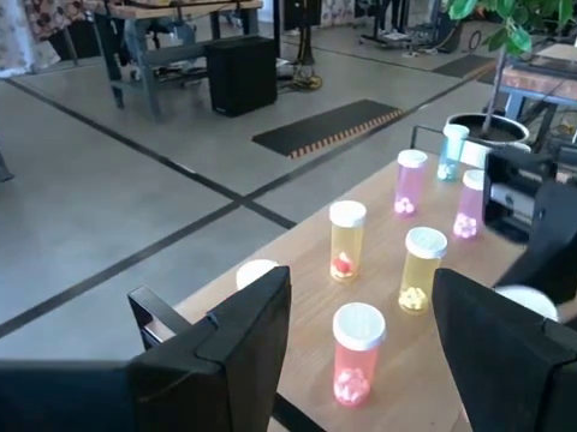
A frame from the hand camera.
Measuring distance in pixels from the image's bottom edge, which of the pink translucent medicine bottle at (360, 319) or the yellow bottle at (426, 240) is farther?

The yellow bottle.

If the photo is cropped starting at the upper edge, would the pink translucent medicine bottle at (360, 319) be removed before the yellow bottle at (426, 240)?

No.

